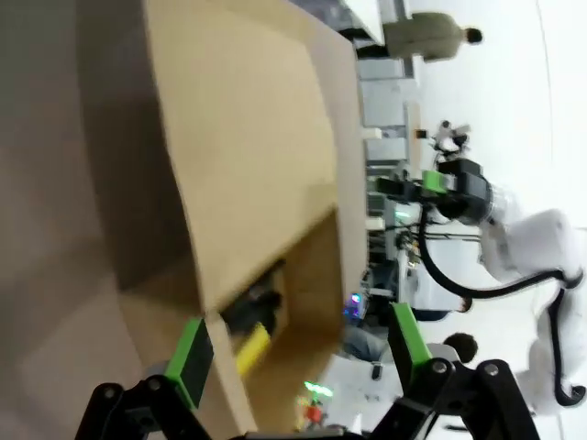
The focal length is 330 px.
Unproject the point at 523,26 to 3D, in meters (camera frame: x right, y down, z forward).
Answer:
(2.604, -2.256, 2.616)

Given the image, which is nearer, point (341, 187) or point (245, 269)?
point (245, 269)

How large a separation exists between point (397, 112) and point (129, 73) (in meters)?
3.502

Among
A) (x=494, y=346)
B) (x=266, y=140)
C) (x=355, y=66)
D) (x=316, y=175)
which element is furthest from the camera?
(x=494, y=346)

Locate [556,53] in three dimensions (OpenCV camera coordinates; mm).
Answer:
(2976, -1942, 2526)

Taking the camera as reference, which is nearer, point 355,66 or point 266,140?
point 266,140

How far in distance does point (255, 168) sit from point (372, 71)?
3.543 m

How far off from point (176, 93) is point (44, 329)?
0.518ft

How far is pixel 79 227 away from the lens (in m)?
0.179

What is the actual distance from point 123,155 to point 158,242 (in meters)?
0.073

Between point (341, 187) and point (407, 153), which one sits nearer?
point (341, 187)

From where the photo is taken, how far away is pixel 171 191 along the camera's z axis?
0.255 metres

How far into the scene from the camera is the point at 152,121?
0.231 meters

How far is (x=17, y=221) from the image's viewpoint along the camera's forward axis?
0.140m

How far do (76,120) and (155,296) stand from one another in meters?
0.125

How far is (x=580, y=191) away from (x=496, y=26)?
7.052ft

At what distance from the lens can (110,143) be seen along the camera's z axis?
7.80 inches

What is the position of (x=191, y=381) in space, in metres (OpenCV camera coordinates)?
(-0.037, 0.057, 0.108)

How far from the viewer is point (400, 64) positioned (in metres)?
3.034

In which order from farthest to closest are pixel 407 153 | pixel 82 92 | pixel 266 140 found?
pixel 407 153 > pixel 266 140 > pixel 82 92

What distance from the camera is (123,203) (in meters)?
0.212

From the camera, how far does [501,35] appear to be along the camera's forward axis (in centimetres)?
279.5

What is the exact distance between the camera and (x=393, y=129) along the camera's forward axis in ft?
7.408
